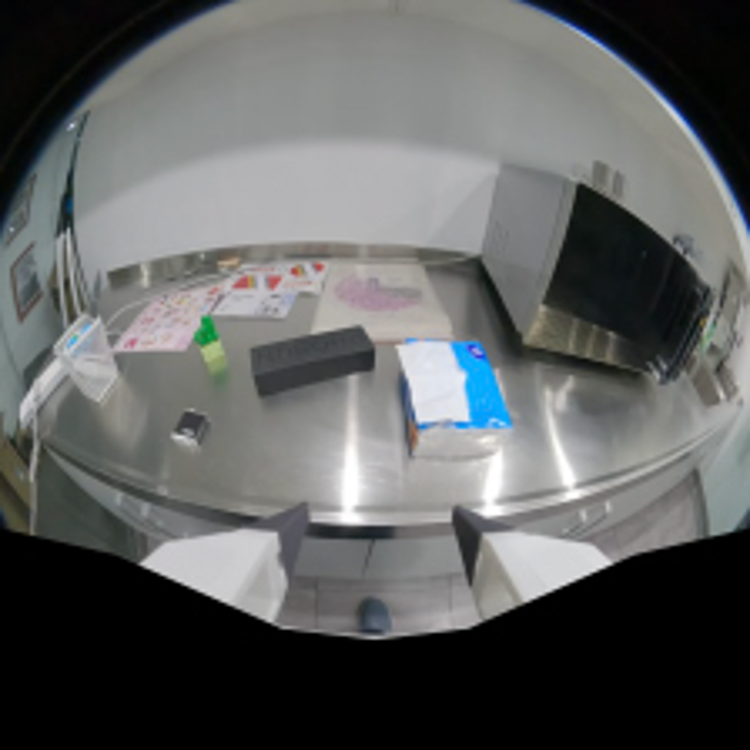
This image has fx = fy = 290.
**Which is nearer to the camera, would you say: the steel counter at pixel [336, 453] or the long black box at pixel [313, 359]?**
steel counter

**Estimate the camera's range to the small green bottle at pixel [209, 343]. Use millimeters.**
373

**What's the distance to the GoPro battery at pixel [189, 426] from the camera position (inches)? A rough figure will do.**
11

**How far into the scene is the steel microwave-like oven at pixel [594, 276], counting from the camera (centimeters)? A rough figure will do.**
41

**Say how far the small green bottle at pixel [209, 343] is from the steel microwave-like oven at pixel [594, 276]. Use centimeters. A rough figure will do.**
68

